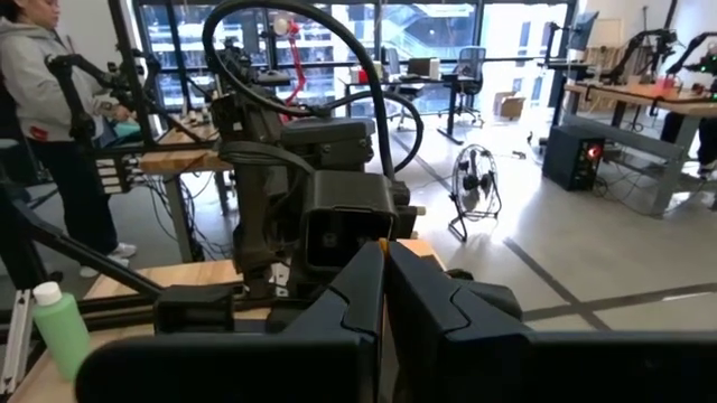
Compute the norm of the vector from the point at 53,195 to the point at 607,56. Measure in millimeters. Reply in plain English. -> Straight-line distance, the point at 53,195 to the point at 607,56: 5108 millimeters.
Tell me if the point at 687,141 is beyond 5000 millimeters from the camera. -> No.
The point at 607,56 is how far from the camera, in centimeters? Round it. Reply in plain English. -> Looking through the camera, the point at 607,56 is about 325 centimeters away.
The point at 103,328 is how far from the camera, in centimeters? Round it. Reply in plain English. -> The point at 103,328 appears at a camera distance of 66 centimeters.
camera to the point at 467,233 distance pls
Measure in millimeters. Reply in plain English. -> Relative to the camera, the point at 467,233 sits at a depth of 2669 millimeters.
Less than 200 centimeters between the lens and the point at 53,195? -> No.
